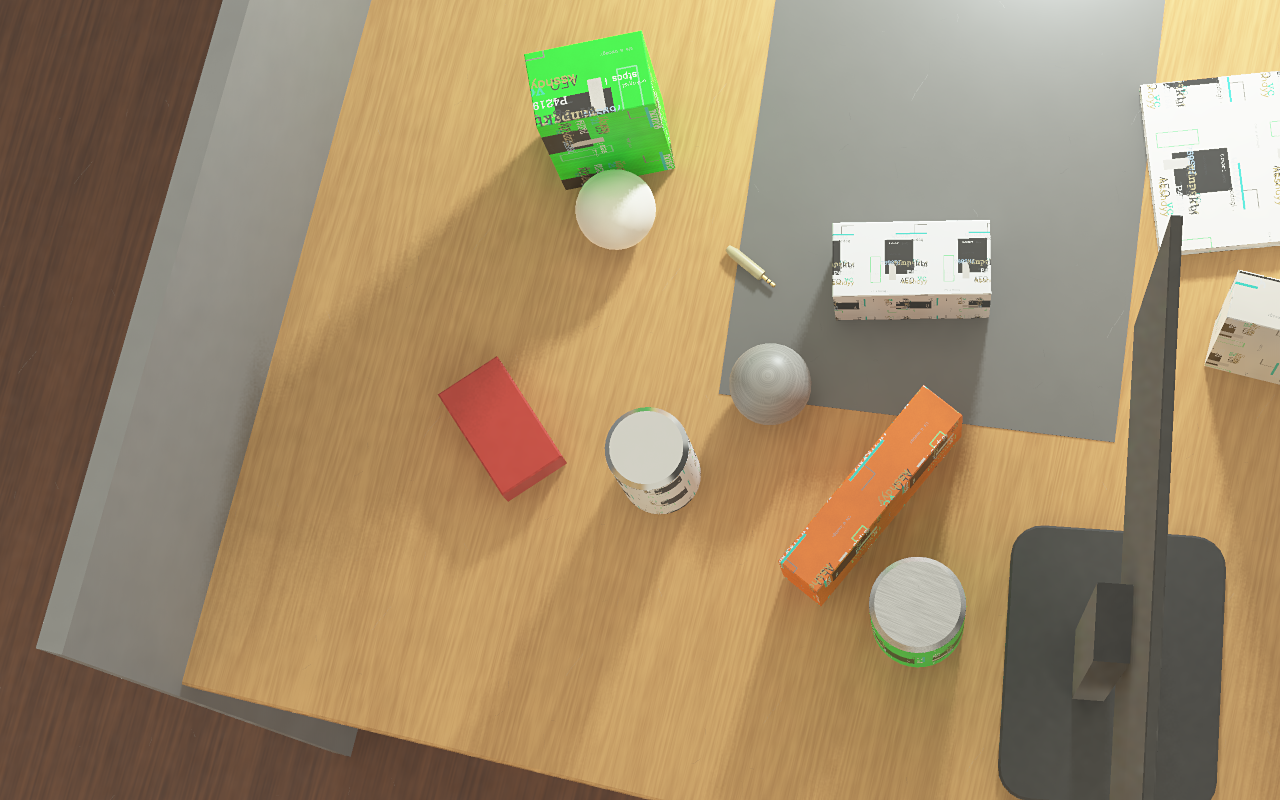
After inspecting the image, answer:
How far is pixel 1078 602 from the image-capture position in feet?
6.858

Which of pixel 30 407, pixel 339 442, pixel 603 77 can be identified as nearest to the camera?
pixel 603 77

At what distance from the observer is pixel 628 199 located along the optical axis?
2.144 meters

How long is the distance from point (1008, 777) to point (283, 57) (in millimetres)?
806

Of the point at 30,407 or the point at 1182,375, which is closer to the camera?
the point at 1182,375

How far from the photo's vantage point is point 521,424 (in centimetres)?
214.5

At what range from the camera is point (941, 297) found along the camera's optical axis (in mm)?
2090

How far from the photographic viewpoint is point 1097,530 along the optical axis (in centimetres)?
210.1

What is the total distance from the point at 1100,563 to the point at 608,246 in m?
0.476

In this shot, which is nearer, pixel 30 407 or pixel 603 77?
pixel 603 77

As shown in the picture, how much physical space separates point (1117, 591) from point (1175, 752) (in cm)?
29.1

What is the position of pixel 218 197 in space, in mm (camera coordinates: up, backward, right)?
(154, -1989, -320)

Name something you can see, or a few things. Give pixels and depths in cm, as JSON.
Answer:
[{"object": "block", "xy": [502, 429], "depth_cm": 214.6}]

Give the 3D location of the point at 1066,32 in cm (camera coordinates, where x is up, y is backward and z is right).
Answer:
(30.8, -219.9, 35.8)

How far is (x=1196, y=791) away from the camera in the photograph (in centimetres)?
205.0

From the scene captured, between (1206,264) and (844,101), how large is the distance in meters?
0.329

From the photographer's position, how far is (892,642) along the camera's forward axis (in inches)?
78.80

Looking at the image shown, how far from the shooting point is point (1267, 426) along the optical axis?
2.114 m
